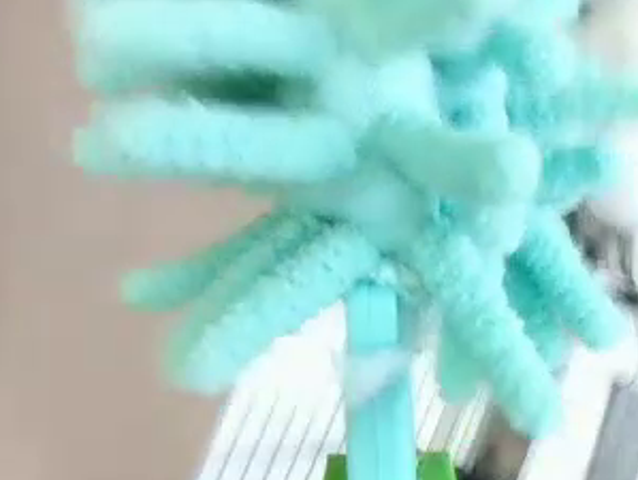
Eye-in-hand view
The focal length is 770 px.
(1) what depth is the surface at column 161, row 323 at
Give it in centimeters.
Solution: Approximately 67.5 cm
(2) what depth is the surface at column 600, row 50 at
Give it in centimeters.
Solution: Approximately 73.6 cm
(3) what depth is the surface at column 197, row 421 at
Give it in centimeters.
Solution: Approximately 69.9 cm
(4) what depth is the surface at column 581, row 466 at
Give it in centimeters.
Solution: Approximately 109.8 cm
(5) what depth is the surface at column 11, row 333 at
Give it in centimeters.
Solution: Approximately 59.9 cm
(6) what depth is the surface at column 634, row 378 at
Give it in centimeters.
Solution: Approximately 116.3 cm
